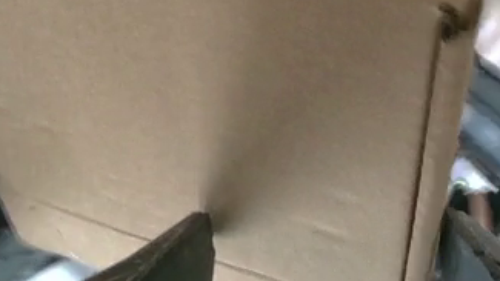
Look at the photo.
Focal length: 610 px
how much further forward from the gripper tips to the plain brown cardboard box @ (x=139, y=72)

0.6 inches

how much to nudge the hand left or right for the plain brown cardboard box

left: 1.6 inches

